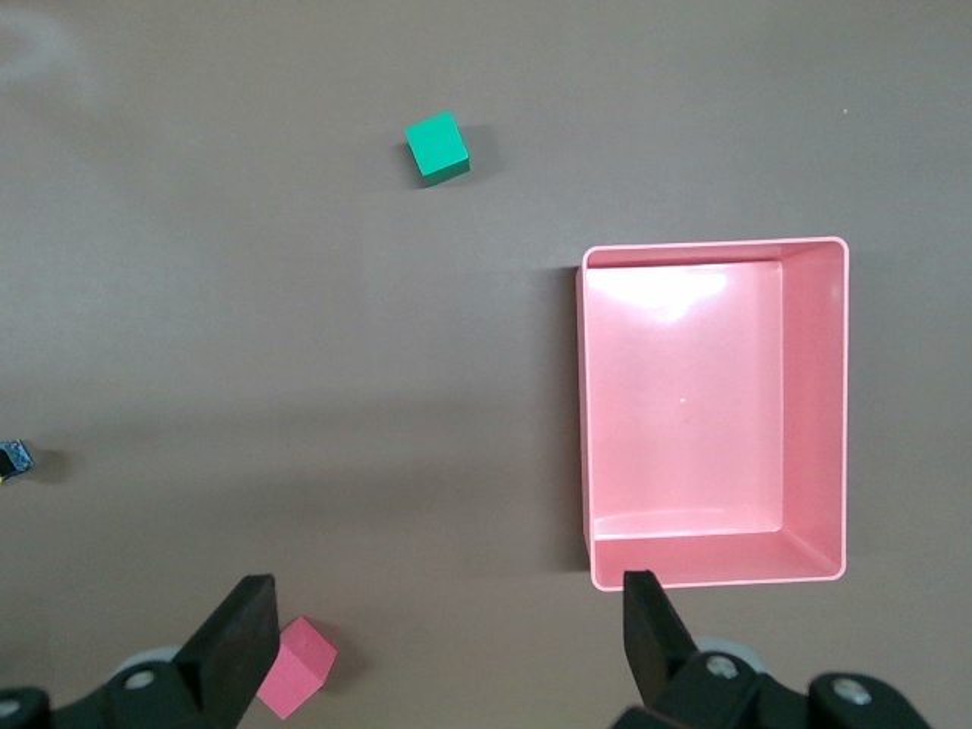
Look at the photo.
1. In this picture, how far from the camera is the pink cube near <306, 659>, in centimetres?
roughly 60.8 cm
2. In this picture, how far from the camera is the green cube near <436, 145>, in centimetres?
roughly 57.2 cm
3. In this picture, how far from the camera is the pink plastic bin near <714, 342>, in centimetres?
roughly 63.3 cm
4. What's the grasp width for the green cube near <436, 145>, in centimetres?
roughly 4.9 cm
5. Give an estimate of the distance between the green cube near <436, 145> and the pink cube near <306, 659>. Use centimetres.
roughly 54.2 cm
